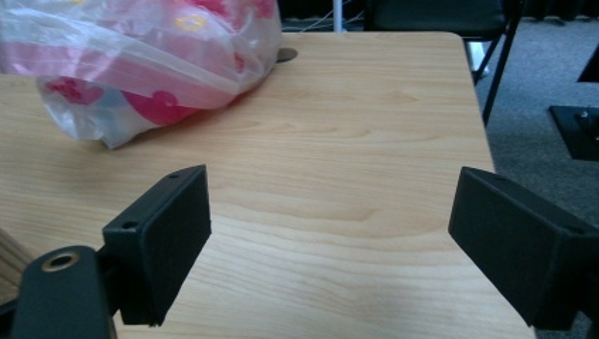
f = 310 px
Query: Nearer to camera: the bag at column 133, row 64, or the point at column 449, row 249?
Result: The point at column 449, row 249.
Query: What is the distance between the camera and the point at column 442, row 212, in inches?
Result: Roughly 9.1 inches.
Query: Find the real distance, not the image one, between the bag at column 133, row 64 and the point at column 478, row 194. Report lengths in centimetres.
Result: Roughly 27.0 centimetres.
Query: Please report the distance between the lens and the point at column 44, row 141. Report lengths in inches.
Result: Roughly 14.0 inches.
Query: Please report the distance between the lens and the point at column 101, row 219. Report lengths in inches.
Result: Roughly 10.3 inches.
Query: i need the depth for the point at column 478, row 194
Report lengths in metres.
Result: Roughly 0.086 metres.
